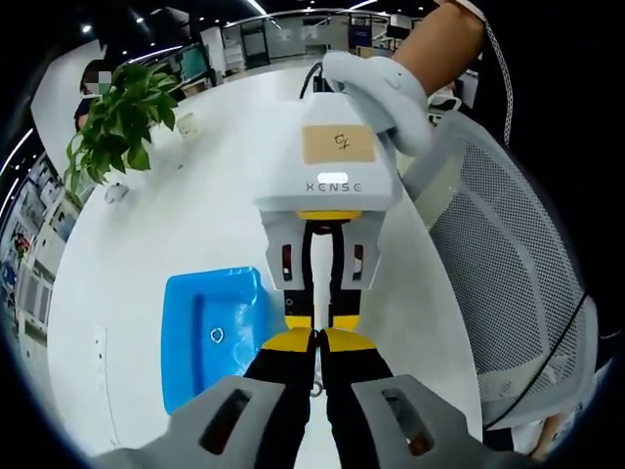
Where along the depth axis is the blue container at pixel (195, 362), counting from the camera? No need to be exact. About 18 cm.
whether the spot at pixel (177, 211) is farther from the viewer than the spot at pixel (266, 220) Yep.
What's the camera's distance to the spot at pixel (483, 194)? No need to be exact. About 22 cm.
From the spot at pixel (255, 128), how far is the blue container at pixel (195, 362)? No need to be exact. About 55 cm.
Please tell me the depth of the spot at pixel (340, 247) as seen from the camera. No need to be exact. About 15 cm.
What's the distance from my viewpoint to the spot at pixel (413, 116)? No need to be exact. About 6 cm.
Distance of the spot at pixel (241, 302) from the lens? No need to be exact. About 23 cm.
